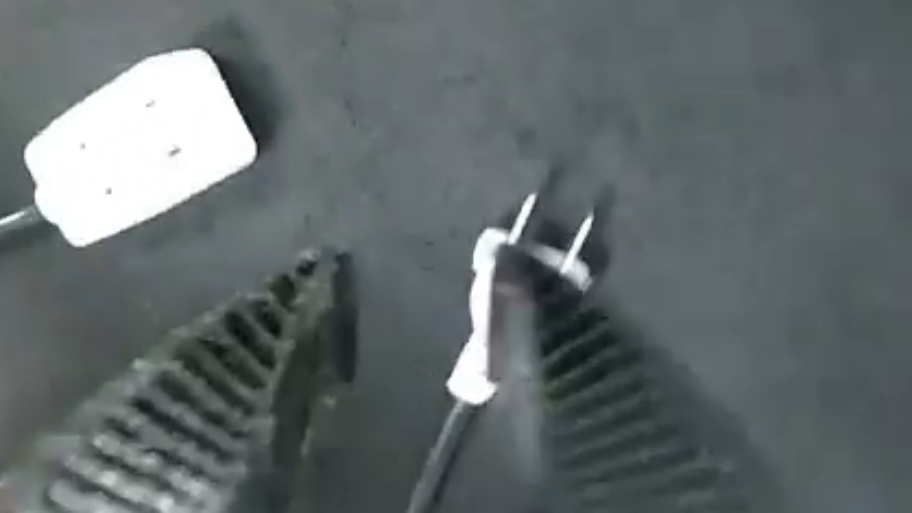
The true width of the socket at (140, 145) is 0.034 metres.
